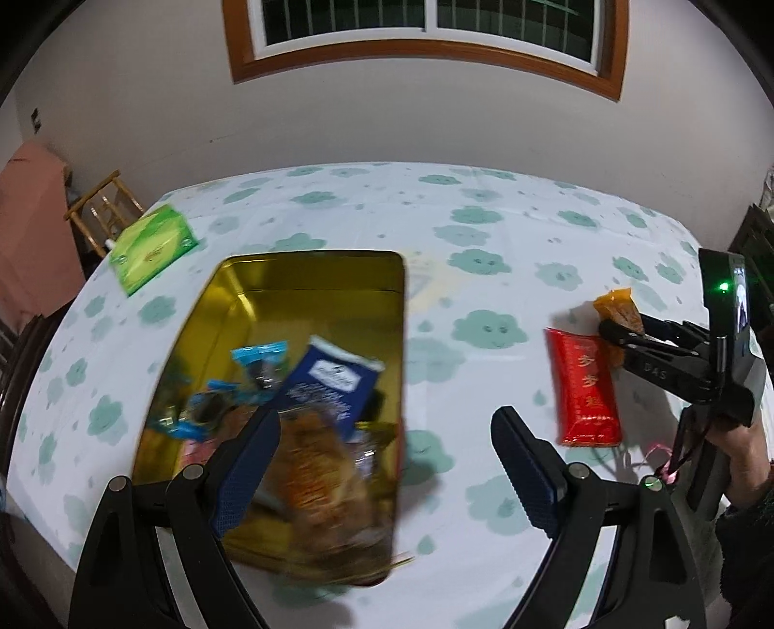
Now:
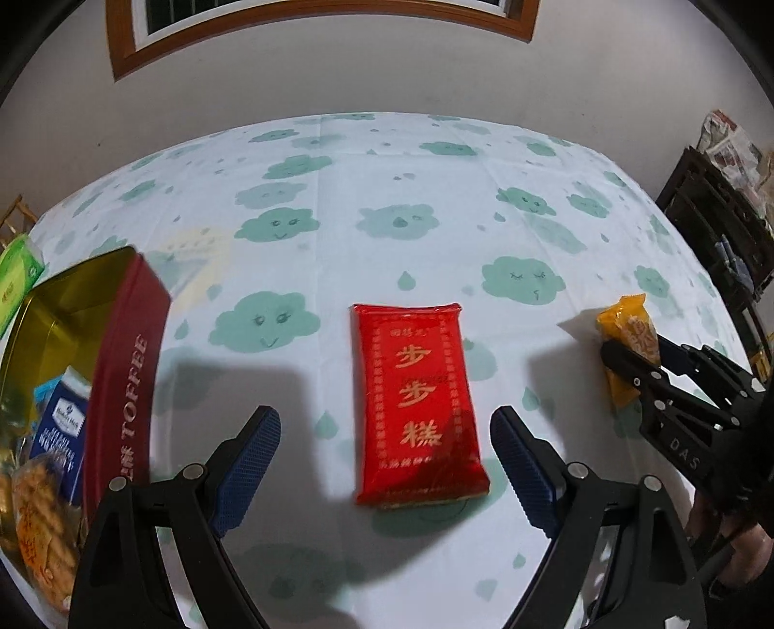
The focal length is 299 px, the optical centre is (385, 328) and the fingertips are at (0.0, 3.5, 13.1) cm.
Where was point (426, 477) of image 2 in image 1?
[596, 428]
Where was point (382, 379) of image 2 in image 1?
[573, 371]
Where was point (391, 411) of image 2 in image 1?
[579, 389]
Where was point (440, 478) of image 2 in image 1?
[602, 429]
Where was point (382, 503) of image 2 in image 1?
[577, 442]
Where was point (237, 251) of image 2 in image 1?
[454, 276]
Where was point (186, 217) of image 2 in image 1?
[392, 237]
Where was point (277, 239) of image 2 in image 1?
[484, 274]
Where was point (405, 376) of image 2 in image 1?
[583, 371]
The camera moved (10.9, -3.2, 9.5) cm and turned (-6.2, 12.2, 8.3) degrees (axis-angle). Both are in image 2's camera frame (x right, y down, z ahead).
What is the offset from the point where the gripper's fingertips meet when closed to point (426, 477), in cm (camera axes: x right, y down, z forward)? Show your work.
In image 1: (596, 428)
Lens distortion: too large to triangulate
Depth ≈ 11.9 cm
Right of the camera ≈ 1.8 cm
Down from the camera ≈ 6.6 cm
From the fingertips = (right, down, depth) - fingertips = (1.8, 6.6, 11.9) - (0.0, 3.5, 13.1) = (1.8, 3.1, -1.2) cm
Between the fingers? no
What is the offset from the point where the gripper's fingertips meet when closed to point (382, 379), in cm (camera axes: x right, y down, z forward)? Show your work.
In image 1: (573, 371)
Lens distortion: too large to triangulate
Depth ≈ 14.1 cm
Right of the camera = (x - centre x) × depth / focal length = (382 - 385) × 14.1 / 299 = -0.1 cm
Down from the camera = (y - centre y) × depth / focal length = (379 - 328) × 14.1 / 299 = 2.4 cm
From the fingertips = (right, down, depth) - fingertips = (-0.1, 2.4, 14.1) - (0.0, 3.5, 13.1) = (-0.1, -1.1, 1.0) cm
Between the fingers? maybe
